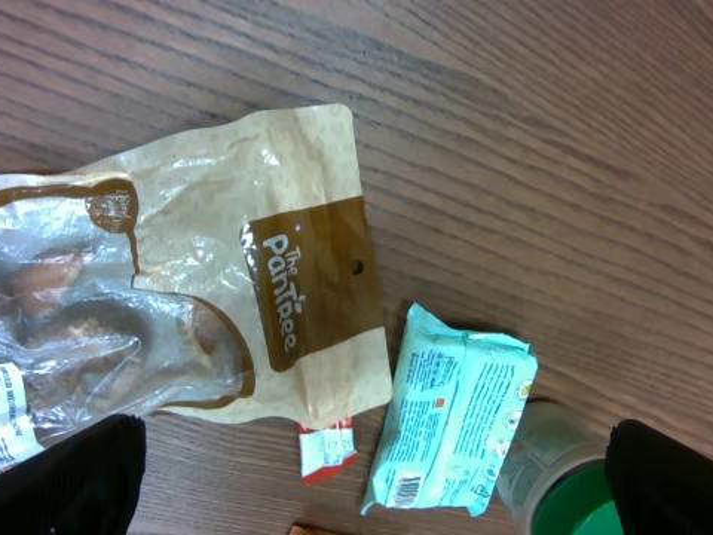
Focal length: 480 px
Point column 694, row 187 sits 0.270 m from the camera.
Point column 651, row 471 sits 0.078 m from the camera.
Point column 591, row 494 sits 0.218 m from the camera.
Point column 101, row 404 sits 0.212 m from the camera.
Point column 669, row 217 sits 0.272 m from the camera.
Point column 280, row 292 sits 0.215 m from the camera.
